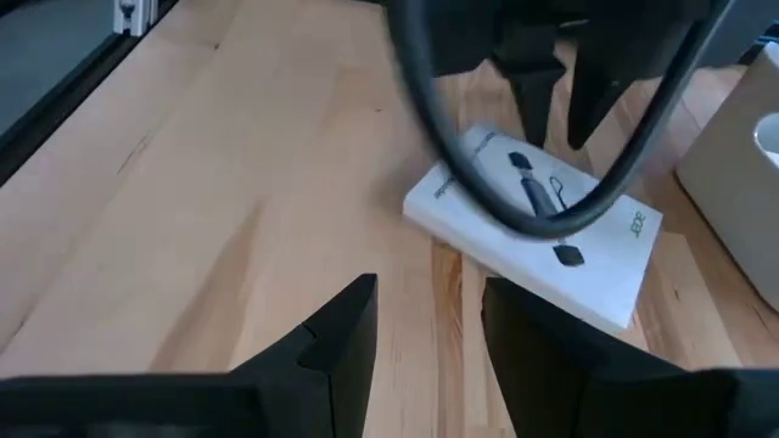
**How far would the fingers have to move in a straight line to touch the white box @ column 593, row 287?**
4.1 inches.

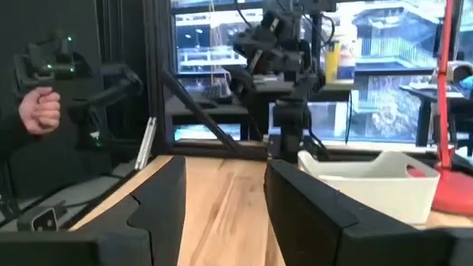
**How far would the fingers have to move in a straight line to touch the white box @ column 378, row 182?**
16.7 inches.

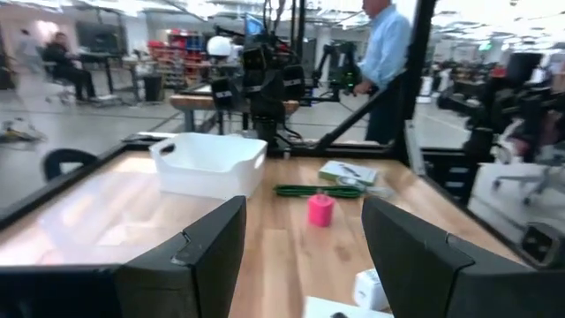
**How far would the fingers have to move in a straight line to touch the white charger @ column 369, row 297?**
9.0 inches.

